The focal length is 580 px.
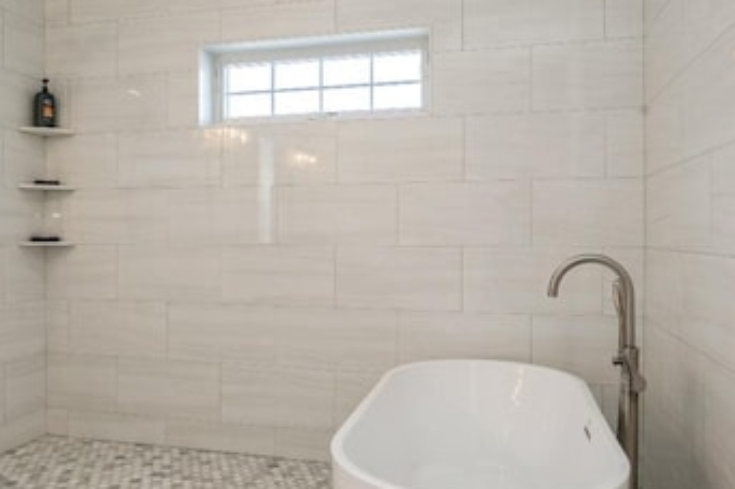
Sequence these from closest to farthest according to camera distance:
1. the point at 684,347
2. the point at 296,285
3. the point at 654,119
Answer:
the point at 684,347
the point at 654,119
the point at 296,285

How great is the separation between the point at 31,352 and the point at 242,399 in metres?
1.17

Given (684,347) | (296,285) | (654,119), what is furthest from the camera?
(296,285)

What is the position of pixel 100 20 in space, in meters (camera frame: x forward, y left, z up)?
(3.05, 1.44, 1.20)

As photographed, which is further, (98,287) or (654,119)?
(98,287)

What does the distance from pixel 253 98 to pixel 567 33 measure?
155 cm

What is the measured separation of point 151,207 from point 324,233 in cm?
94

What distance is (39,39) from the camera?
10.1 feet

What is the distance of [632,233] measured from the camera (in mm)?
2561

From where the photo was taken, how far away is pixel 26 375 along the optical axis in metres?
3.00

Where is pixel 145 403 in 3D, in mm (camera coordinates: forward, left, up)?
(3028, 1171, -834)

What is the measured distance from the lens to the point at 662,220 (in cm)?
226

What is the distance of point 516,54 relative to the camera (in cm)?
264

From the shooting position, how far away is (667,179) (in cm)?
219

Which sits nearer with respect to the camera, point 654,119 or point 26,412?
point 654,119

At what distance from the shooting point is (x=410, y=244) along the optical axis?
274 centimetres

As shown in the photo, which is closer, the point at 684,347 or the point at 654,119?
the point at 684,347

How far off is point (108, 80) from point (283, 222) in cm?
124

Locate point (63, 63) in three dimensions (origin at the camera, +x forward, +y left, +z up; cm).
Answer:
(310, 166, 99)

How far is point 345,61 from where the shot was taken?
292 cm

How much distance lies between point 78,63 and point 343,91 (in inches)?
57.6

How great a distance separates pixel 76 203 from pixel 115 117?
0.51 m

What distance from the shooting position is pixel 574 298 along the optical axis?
261cm
